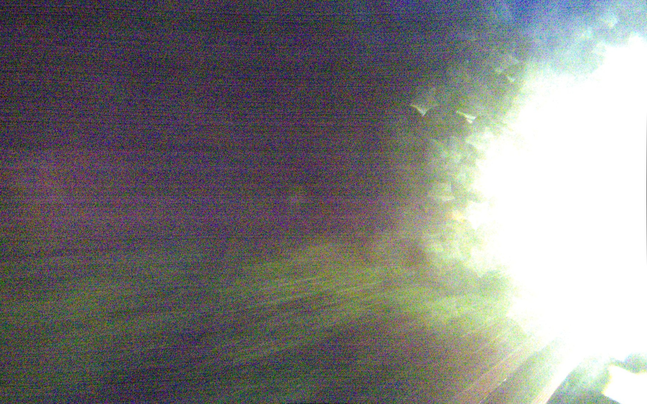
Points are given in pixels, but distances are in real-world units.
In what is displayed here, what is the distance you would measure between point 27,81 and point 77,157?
1786mm

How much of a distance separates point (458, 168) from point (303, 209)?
6645mm

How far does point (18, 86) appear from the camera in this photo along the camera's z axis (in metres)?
4.21

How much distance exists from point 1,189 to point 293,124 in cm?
515

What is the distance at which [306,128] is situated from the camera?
7848 mm

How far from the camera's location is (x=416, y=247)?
652 cm

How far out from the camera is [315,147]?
758 centimetres

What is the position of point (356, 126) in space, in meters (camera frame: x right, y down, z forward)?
(0.96, -1.77, 8.65)

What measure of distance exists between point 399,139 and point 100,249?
770cm

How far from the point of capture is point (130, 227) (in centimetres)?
357

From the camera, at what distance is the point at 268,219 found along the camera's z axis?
486 centimetres

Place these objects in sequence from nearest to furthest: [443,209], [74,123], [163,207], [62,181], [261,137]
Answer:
[62,181] → [163,207] → [74,123] → [261,137] → [443,209]

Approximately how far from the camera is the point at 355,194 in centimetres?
672

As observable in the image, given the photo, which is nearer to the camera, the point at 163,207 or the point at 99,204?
the point at 99,204

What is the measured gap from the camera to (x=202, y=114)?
18.5ft

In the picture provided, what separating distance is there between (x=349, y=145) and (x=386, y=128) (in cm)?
215

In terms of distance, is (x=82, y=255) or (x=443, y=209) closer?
(x=82, y=255)

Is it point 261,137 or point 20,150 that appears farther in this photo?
point 261,137

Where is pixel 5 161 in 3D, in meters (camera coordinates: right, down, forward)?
(-2.98, -0.34, 3.18)

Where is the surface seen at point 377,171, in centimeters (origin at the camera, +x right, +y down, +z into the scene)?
(134, -58, 765)

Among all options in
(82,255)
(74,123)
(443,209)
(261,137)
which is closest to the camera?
(82,255)

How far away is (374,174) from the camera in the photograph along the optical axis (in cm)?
742

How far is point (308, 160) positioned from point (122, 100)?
334cm
